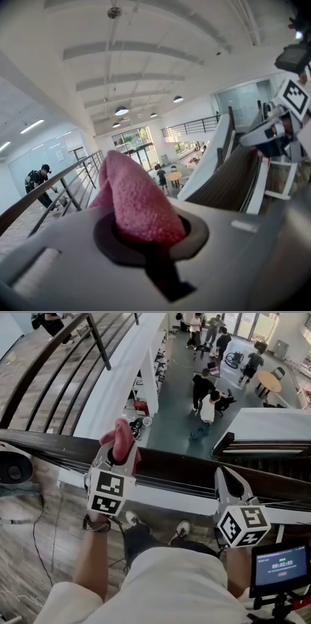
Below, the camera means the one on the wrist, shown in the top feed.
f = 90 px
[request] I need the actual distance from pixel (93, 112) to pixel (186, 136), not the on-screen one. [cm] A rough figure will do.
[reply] 642
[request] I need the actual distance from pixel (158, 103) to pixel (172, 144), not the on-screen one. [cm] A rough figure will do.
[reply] 413
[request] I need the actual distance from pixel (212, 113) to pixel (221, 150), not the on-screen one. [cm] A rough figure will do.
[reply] 277
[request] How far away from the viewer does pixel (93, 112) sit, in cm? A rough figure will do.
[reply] 440
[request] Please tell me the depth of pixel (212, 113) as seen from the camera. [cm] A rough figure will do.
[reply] 435
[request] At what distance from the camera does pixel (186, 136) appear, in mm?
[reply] 6483
